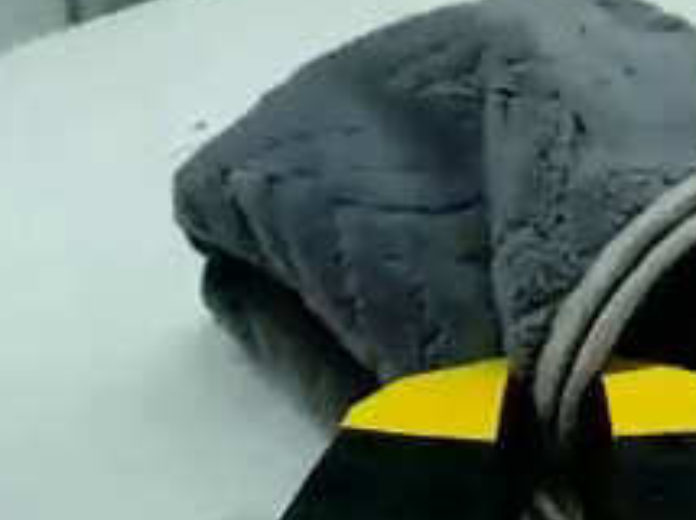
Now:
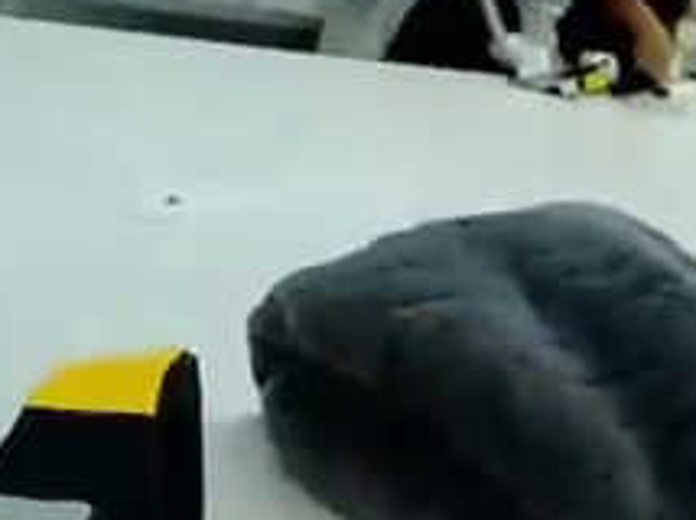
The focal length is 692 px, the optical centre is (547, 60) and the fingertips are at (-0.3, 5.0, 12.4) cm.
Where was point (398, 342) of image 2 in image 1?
[240, 207]
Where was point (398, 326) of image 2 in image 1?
[235, 190]
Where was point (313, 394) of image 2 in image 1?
[225, 277]
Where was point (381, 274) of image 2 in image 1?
[237, 137]
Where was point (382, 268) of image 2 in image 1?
[243, 130]
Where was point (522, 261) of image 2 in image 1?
[377, 84]
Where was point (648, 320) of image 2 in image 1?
[487, 123]
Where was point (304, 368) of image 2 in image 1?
[210, 253]
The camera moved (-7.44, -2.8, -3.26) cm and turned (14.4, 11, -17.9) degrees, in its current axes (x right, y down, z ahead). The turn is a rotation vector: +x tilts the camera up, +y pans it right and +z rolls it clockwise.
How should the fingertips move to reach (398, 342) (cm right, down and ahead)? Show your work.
Same point in image 1: (240, 207)
Lens distortion: significant, but it mostly cancels in the depth
Without the rotation = (240, 207) rotated by (-14.4, -11, 17.9) degrees = (-36, 281)
Parallax in x = -36 − 398 = -434 px
Pixels from centre = -36 − 547 = -583 px
Depth = (focal length × move right − pixels from centre × move ahead) / parallax = (692 × (-7.44) − (-583) × (-3.26)) / (-434) = (-5148.48 − 1900.58) / (-434) = -7049.06 / (-434) = 16.2 cm
Right of the camera ≈ -3.8 cm
Down from the camera ≈ 7.2 cm
Offset = (right, down, depth) − fingertips = (-3.8, 7.2, 16.2) − (-0.3, 5.0, 12.4) = (-3.5, 2.2, 3.8) cm
Would the fingertips close on that exact spot? no
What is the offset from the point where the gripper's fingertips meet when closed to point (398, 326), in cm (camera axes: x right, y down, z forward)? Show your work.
Same point in image 1: (235, 190)
Lens distortion: significant, but it mostly cancels in the depth
Without the rotation = (235, 190) rotated by (-14.4, -11, 17.9) degrees = (-32, 259)
Parallax in x = -32 − 398 = -430 px
Pixels from centre = -32 − 547 = -579 px
Depth = (focal length × move right − pixels from centre × move ahead) / parallax = (692 × (-7.44) − (-579) × (-3.26)) / (-430) = (-5148.48 − 1887.54) / (-430) = -7036.02 / (-430) = 16.4 cm
Right of the camera ≈ -3.8 cm
Down from the camera ≈ 6.8 cm
Offset = (right, down, depth) − fingertips = (-3.8, 6.8, 16.4) − (-0.3, 5.0, 12.4) = (-3.5, 1.8, 4.0) cm
Would the fingertips close on that exact spot? no
